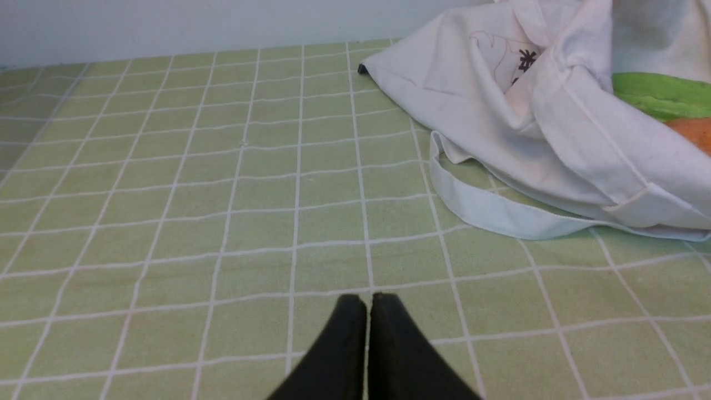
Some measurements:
**Taking point (x=541, y=300) as the reference, how far behind it is the bag near (x=500, y=105) in depth?
(1) 3.5 inches (2) 2.2 inches**
2

**Taking point (x=482, y=121) as the reference, how far behind it is point (x=316, y=61) in depth?
(1) 5.8 inches (2) 4.0 inches**
1

**Taking point (x=415, y=233) as the reference, how far behind it is point (x=274, y=37) in depth?
(1) 8.2 inches (2) 4.3 inches**
1

**Determine the additional camera distance of point (x=21, y=218) over point (x=540, y=111).
(1) 1.3 inches (2) 2.5 inches**
2

**Distance from the bag near (x=500, y=105) to point (x=316, y=61)?
(1) 27.7 inches (2) 9.5 inches (3) 16.2 inches (4) 47.2 inches**
2

**Find the real distance, not the image one, between point (x=21, y=218) and point (x=415, y=233).
(1) 2.1 inches (2) 10.9 inches (3) 3.6 inches (4) 6.3 inches**
2

